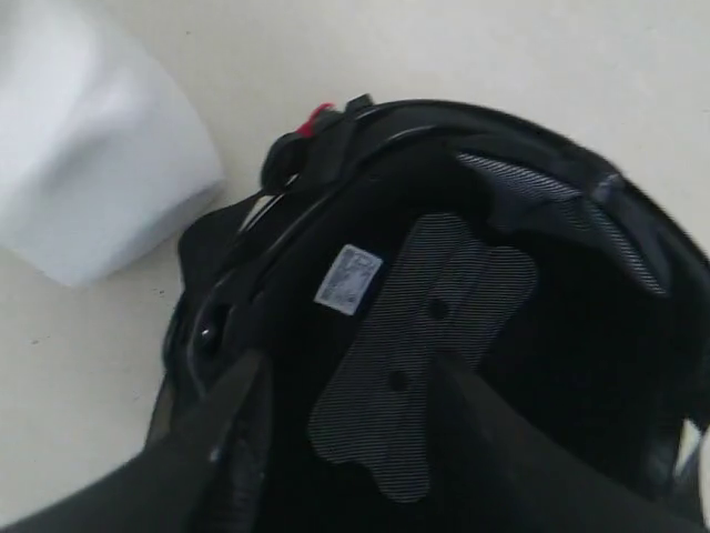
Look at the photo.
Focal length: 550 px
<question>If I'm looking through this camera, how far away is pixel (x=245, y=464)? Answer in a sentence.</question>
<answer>Pixel (x=245, y=464) has a depth from the camera of 90 millimetres.</answer>
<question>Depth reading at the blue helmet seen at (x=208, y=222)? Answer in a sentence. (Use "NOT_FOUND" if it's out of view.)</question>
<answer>NOT_FOUND</answer>
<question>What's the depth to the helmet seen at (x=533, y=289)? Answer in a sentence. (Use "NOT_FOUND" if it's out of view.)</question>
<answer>The z-distance from the camera to the helmet seen at (x=533, y=289) is 304 millimetres.</answer>
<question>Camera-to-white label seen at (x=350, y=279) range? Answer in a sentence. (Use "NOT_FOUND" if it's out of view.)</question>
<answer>The distance from the camera to the white label seen at (x=350, y=279) is 322 millimetres.</answer>
